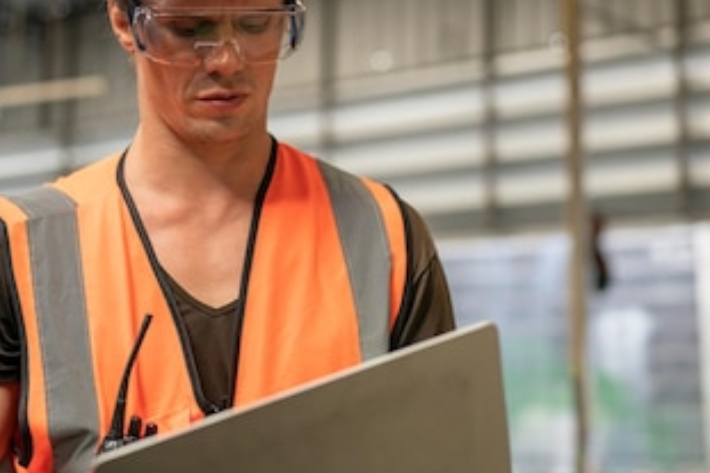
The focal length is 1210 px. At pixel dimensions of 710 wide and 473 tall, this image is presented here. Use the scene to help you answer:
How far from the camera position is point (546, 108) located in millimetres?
11084

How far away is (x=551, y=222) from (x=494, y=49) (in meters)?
1.76

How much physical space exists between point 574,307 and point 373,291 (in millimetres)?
7170

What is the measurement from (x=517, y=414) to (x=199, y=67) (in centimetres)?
1022

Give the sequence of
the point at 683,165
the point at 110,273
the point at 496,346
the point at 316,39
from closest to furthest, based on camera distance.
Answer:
the point at 496,346 < the point at 110,273 < the point at 683,165 < the point at 316,39

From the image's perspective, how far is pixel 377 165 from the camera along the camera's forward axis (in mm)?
11978

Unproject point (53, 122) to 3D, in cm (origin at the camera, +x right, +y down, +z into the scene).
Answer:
(-348, -132, 1401)

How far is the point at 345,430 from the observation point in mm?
1476

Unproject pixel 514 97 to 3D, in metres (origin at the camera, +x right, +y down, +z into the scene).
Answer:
(1.50, -1.31, 11.28)

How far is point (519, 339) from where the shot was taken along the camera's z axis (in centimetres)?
1196

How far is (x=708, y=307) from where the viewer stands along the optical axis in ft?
35.5

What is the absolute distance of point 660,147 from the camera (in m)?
10.6

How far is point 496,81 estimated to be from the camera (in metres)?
11.4

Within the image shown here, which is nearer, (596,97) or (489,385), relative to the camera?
(489,385)

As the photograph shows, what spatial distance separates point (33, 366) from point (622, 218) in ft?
31.2

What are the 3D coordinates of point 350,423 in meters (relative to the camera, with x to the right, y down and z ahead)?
(-0.01, 0.22, 1.48)

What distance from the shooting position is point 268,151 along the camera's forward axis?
206 centimetres

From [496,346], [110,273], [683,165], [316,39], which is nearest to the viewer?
[496,346]

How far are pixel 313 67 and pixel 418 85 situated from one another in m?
1.28

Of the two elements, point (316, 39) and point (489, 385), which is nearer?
point (489, 385)

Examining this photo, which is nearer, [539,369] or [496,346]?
[496,346]

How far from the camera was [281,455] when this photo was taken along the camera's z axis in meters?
1.44

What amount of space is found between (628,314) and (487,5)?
3220mm
